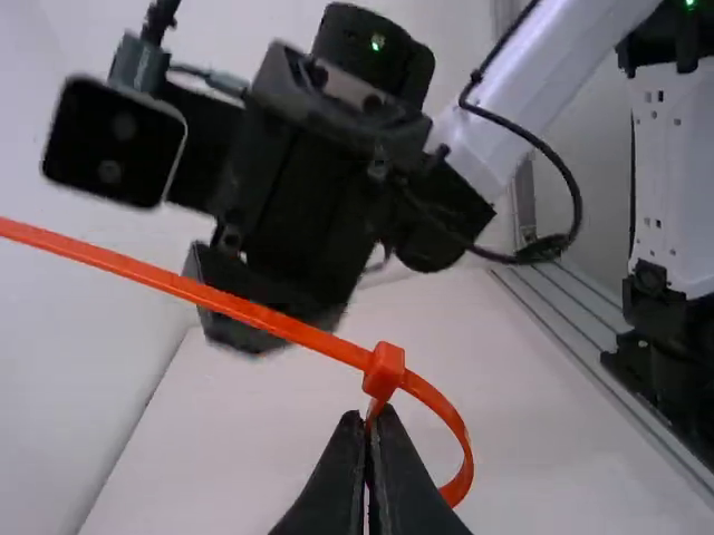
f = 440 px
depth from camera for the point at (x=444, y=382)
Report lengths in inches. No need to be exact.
25in
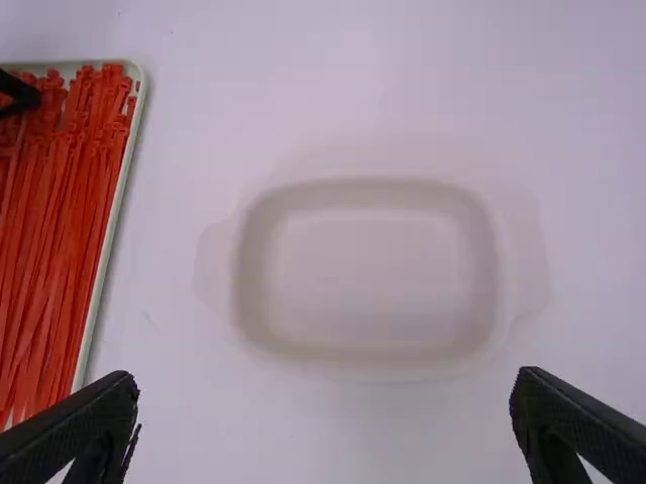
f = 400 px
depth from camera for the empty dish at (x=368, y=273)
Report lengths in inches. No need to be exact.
12in
